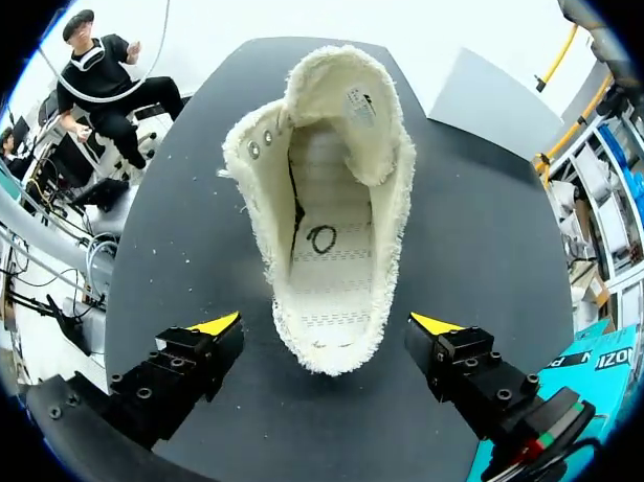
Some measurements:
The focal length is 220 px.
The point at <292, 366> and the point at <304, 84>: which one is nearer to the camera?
The nearer one is the point at <304, 84>.
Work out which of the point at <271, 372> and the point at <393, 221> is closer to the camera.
The point at <393, 221> is nearer.
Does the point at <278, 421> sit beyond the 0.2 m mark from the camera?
No.
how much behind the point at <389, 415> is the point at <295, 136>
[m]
Estimated 0.086 m.
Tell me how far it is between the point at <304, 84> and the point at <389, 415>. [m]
Best guess: 0.241 m.
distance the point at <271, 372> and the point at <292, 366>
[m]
I get 0.017 m.
